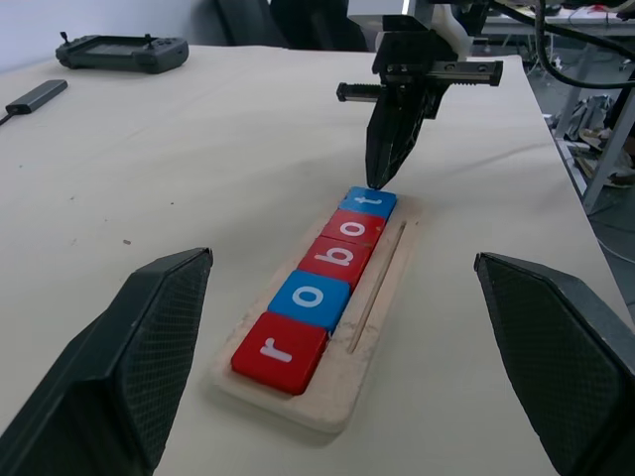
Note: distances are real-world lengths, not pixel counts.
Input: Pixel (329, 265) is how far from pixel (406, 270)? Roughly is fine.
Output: 5 centimeters
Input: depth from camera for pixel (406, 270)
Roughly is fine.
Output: 23 centimeters
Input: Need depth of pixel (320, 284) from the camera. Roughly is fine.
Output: 20 centimeters
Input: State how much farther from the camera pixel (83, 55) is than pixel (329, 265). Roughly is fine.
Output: 36 centimeters
